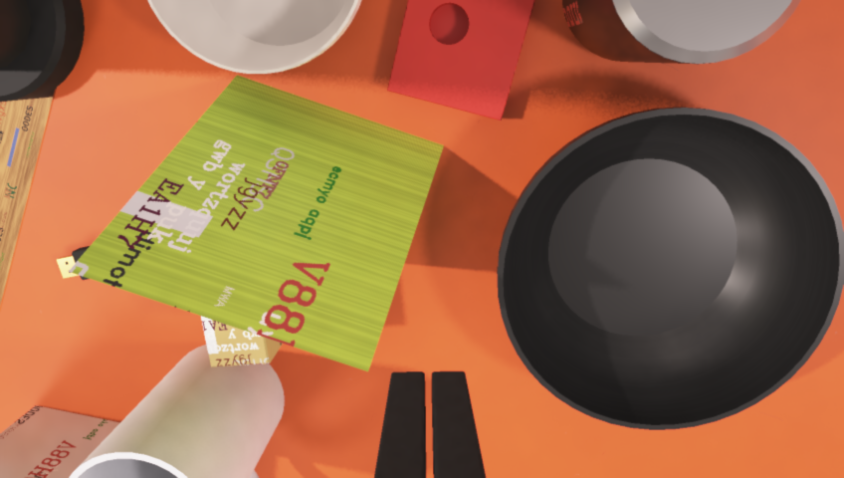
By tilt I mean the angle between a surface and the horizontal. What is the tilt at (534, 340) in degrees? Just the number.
65
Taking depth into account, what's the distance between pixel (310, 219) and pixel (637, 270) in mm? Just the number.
182
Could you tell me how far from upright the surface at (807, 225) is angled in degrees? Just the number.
20
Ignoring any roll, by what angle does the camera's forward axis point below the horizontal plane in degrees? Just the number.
74
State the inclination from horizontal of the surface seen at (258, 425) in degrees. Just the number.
90
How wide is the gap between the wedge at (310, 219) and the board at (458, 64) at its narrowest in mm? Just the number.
19
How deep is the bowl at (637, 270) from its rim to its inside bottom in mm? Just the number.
49
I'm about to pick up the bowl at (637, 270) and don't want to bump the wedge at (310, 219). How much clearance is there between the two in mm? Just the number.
40
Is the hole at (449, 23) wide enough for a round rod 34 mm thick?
No
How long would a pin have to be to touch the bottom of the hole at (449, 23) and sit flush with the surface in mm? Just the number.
10
